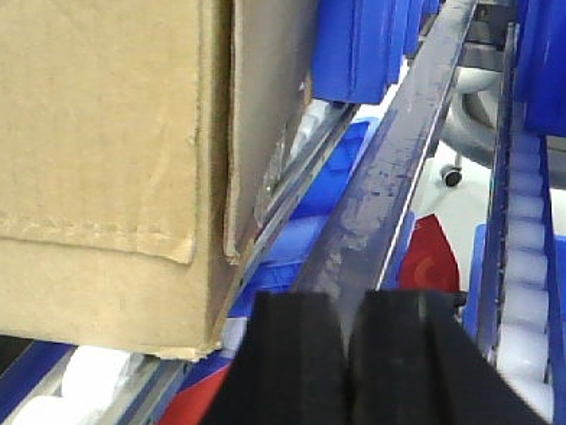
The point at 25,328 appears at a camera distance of 317 millimetres.
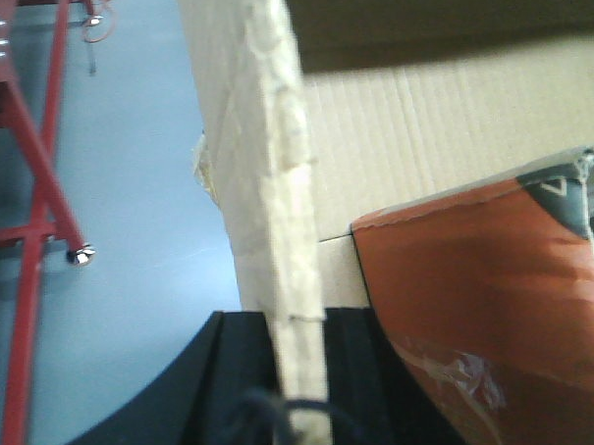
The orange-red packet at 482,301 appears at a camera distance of 193 millimetres.
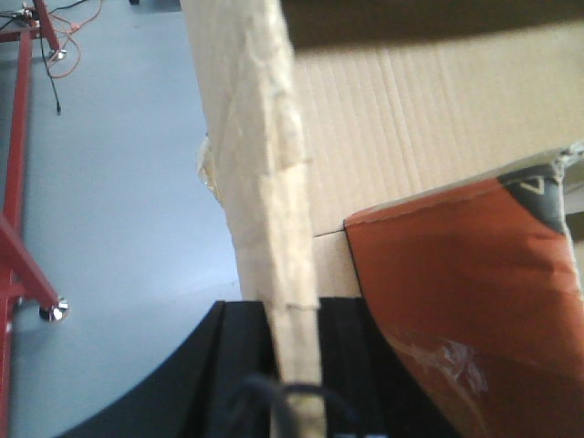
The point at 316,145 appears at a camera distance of 276 millimetres.
